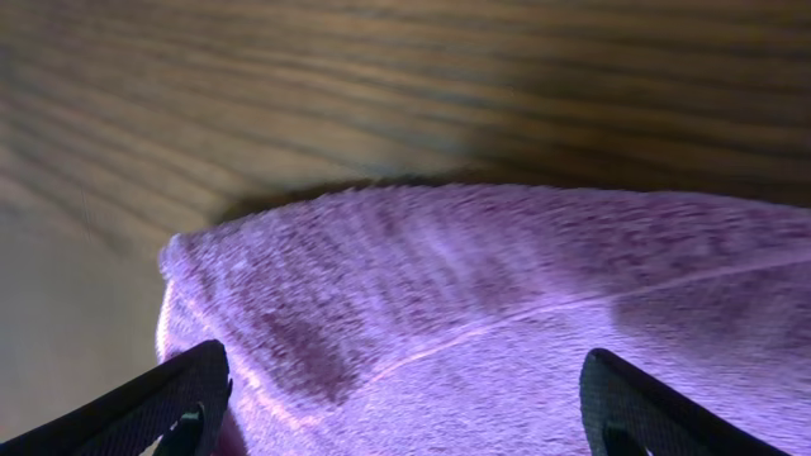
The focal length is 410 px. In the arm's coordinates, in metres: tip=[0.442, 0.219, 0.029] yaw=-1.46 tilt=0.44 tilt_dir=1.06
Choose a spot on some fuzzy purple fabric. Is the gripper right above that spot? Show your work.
Fuzzy purple fabric: pixel (409, 305)
Going straight down, the gripper lands at: (436, 328)
Gap right in the image ~ -0.008 m
Gap up in the image ~ 0.006 m
Image right, in the arm's axes = (cos(yaw), sin(yaw)) = (cos(-1.46), sin(-1.46)) = (0.111, -0.994)
Image up, in the arm's axes = (-sin(yaw), cos(yaw)) = (0.994, 0.111)
Move = gap right * image right + gap up * image up = -0.008 * (0.111, -0.994) + 0.006 * (0.994, 0.111) = (0.005, 0.009) m
Goal = tip + move = (0.442, 0.219) + (0.005, 0.009) = (0.447, 0.228) m
Length of the move = sqrt(0.005**2 + 0.009**2) = 0.010 m
Lined up (within 0.02 m)? 0.010 < 0.02, so yes
